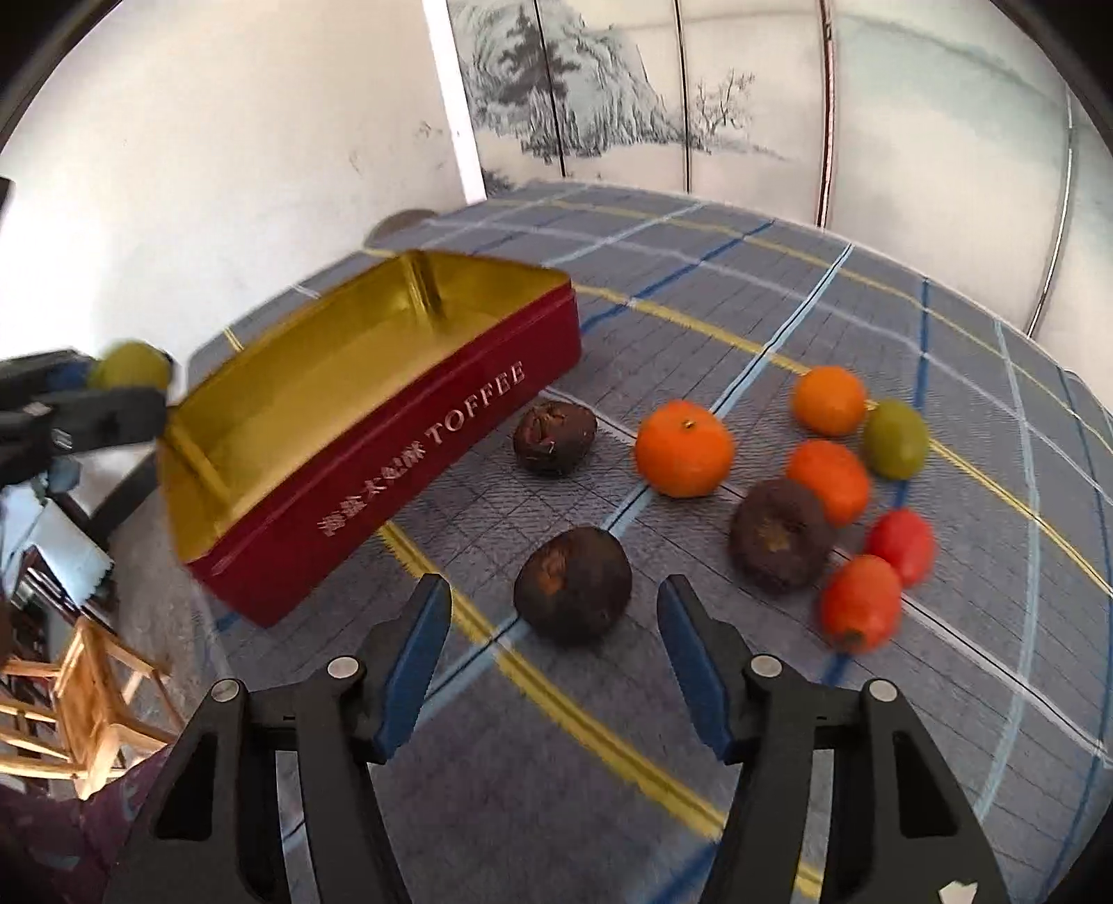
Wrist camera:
From the camera's viewpoint, the closer of the green fruit at (894,437) and the dark brown wrinkled fruit at (574,588) is the dark brown wrinkled fruit.
The straight-line distance between the dark brown wrinkled fruit at (574,588) and the green fruit at (894,437) is 16.0 cm.
To grasp the dark brown wrinkled fruit at (574,588), the gripper must open about 3.7 cm.
